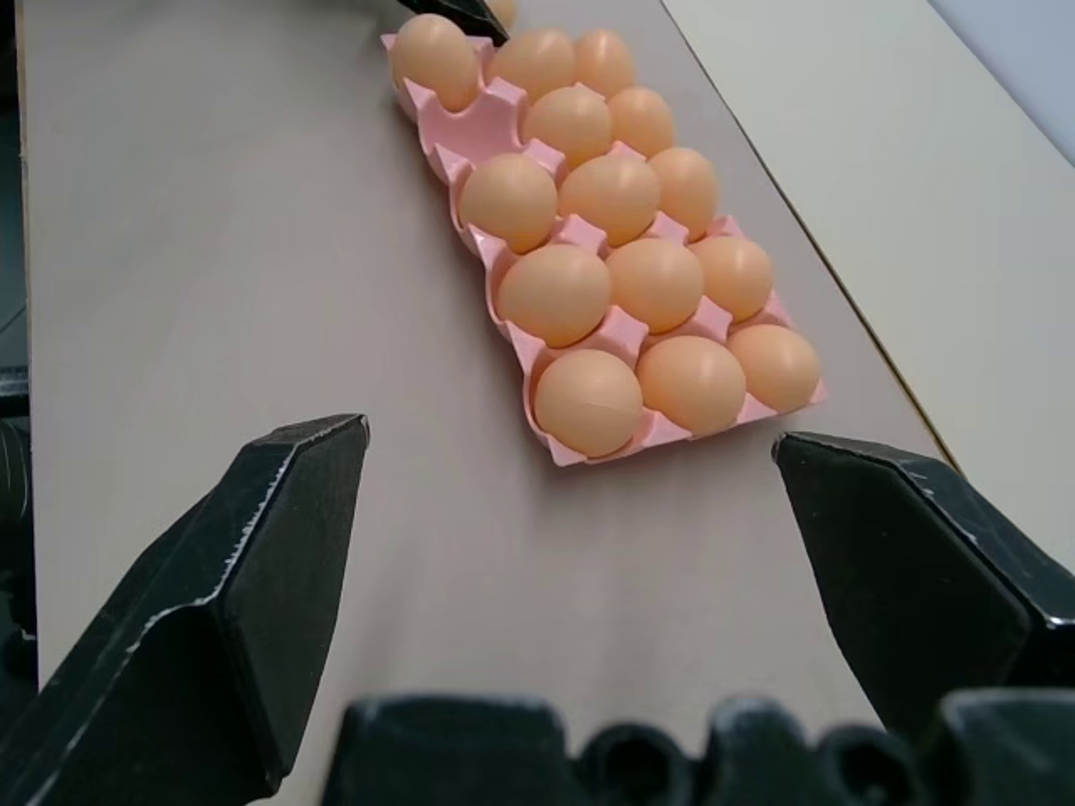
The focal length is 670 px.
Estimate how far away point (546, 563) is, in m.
0.226
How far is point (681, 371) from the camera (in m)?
0.248
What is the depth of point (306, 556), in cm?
7.5
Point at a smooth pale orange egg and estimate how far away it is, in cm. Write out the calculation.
Pixel: (430, 54)
Edges: (395, 40), (477, 78)
Size in the image = √((477 - 395)² + (78 - 40)²) = 90 px
Actual size ≈ 4.0 cm
Depth = focal length × actual size / size in the image = 670 × 4.0 / 90 = 29.8 cm
